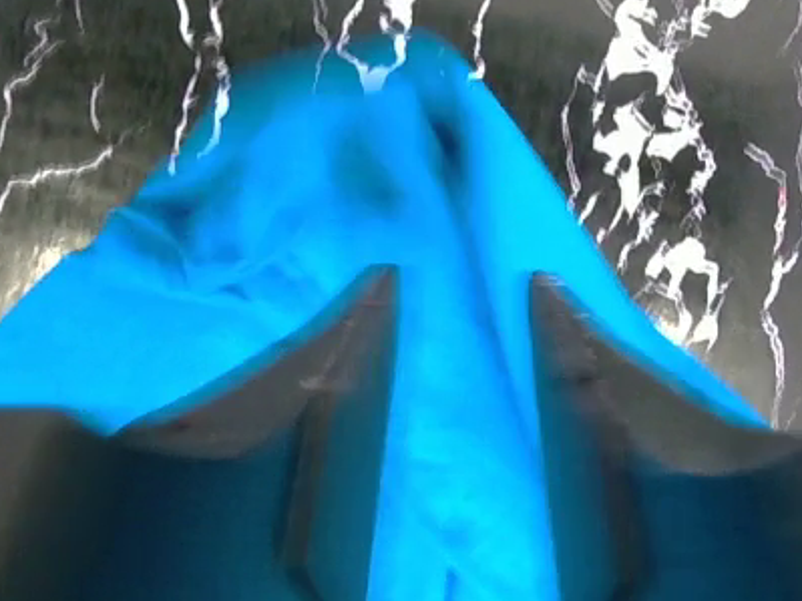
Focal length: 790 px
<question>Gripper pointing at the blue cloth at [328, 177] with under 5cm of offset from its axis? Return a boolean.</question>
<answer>False</answer>
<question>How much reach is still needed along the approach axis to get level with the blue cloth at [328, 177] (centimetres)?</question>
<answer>Around 9.3cm</answer>
